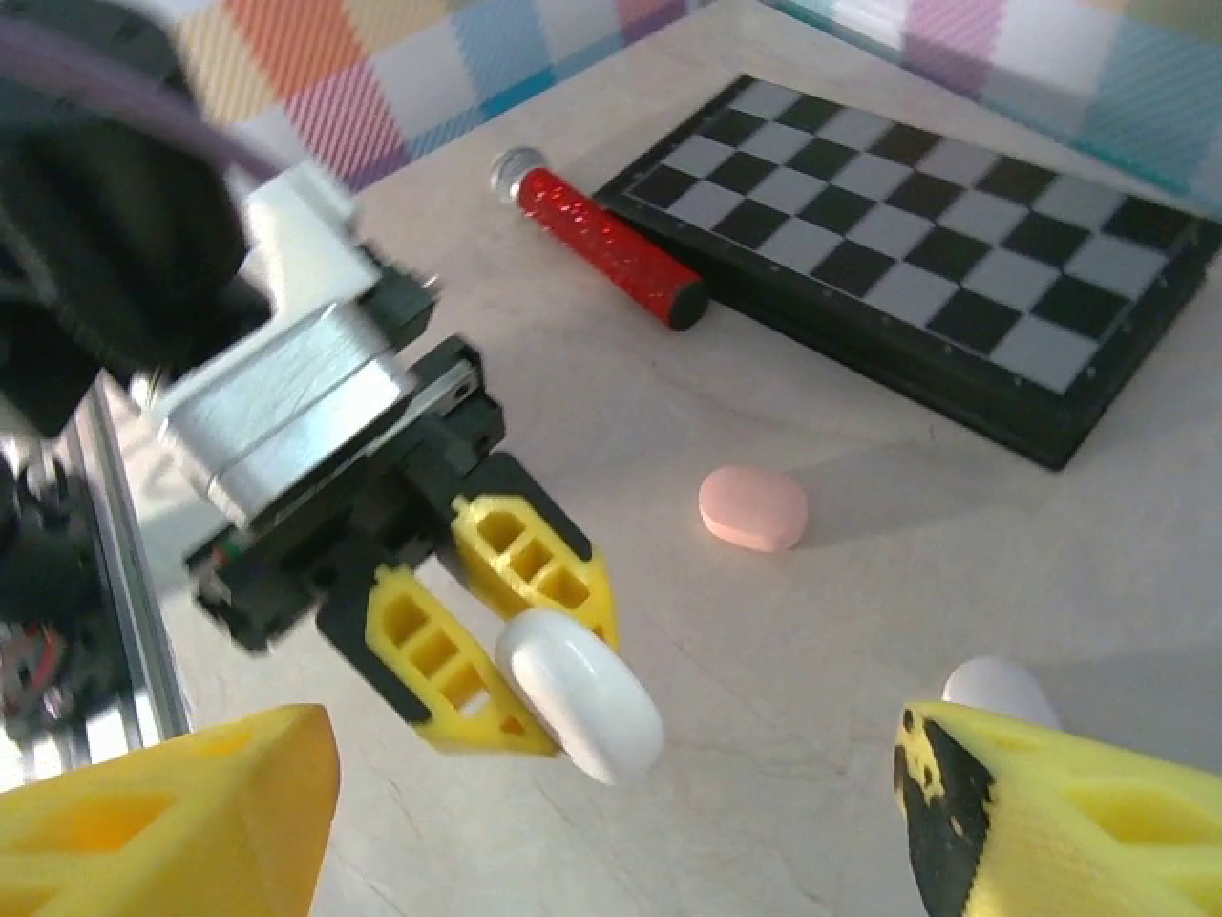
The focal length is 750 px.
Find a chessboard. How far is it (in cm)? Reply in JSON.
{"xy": [999, 287], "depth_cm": 43.3}
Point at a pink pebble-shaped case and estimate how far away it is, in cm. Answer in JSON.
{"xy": [753, 507], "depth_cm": 40.3}
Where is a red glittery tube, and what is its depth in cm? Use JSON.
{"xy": [659, 285], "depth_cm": 49.5}
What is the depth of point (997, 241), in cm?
45.2
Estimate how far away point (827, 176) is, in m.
0.514
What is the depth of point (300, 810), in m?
0.084
